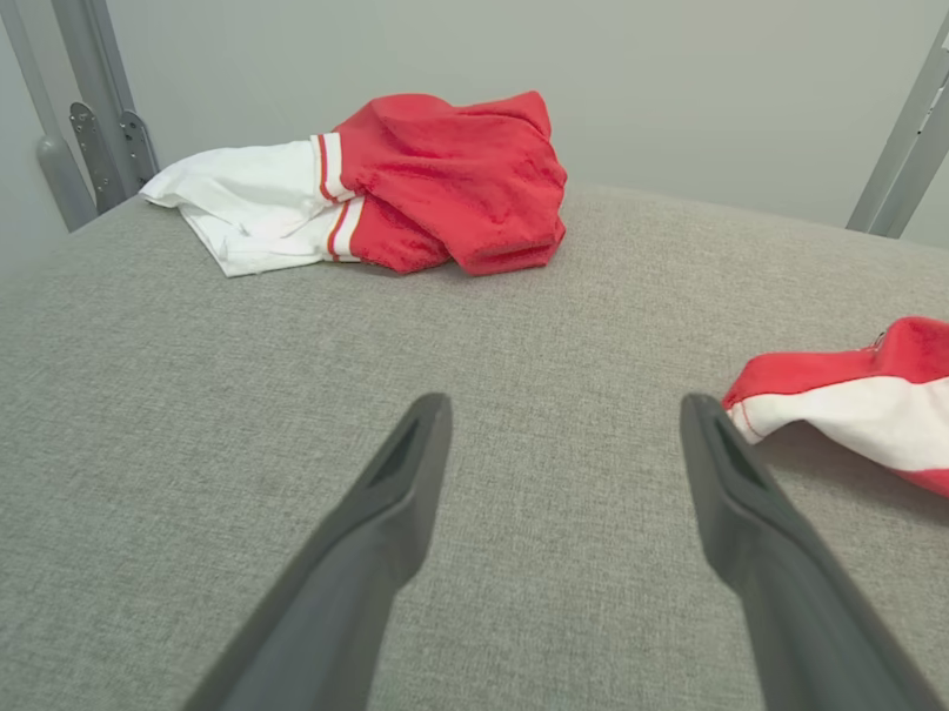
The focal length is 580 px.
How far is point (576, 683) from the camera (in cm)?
16.3
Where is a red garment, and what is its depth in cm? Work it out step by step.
Pixel: (440, 173)
Edges: (320, 186), (564, 182)
Span in pixels = √((564 - 320)² + (186 - 182)²) = 244 px
Real span ≈ 13.1 cm
Depth = focal length · real span / span in pixels = 580 · 13.1 / 244 = 31.1 cm
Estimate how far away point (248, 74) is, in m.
0.705
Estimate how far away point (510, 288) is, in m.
0.294
